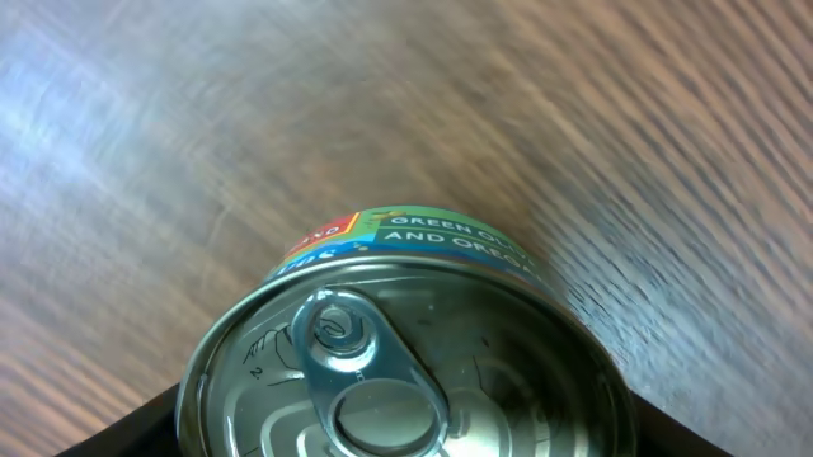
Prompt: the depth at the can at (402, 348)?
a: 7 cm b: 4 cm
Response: a: 7 cm

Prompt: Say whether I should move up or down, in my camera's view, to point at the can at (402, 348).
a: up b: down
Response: a: up

